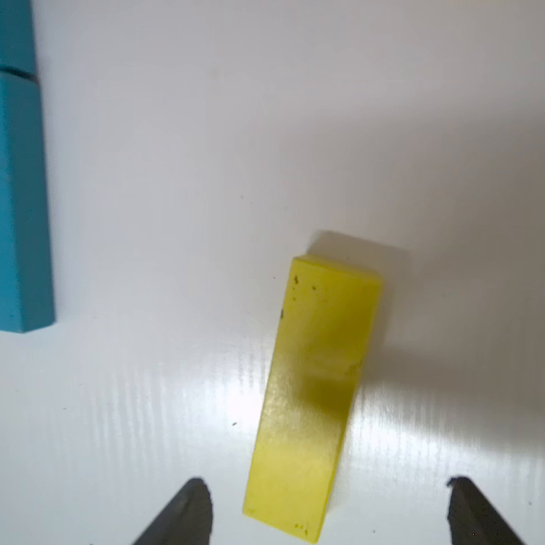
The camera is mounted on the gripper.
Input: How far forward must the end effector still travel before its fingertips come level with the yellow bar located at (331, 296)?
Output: ~41 mm
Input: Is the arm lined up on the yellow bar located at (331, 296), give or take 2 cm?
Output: no
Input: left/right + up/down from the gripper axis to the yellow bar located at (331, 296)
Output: right 2 mm and up 33 mm
